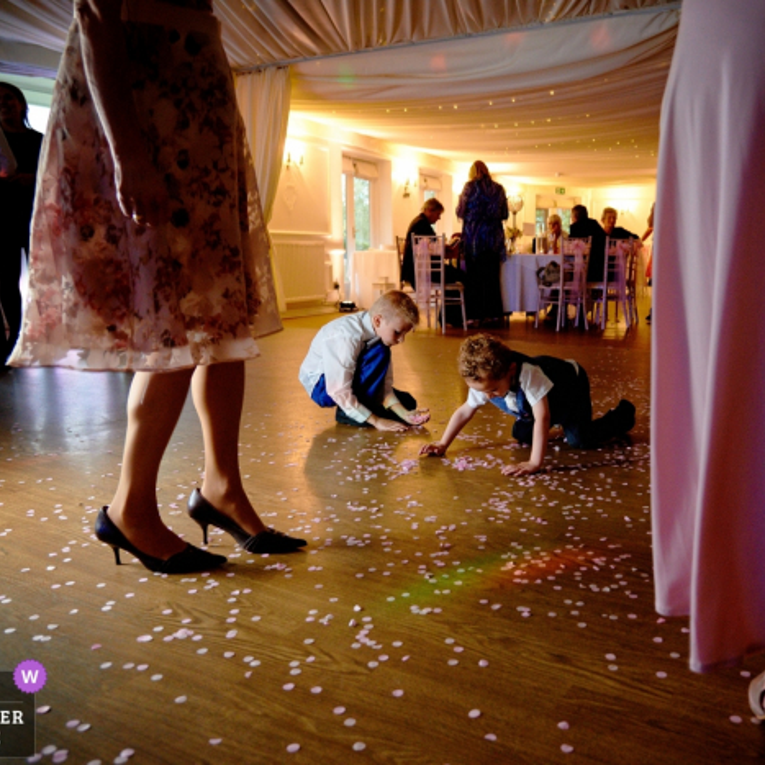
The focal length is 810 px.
From the image, the width of the boy's dark trousers near <574, 415> is estimated at 0.25 metres.
Comparing how far the boy in white shirt near <531, 400> and the black high heel shoe near <148, 561> are from the camera, the farther is the boy in white shirt.
The estimate for the length of the black high heel shoe near <148, 561> is 0.26 metres.
The boy's dark trousers near <574, 415> sits 2.59 metres from the camera.
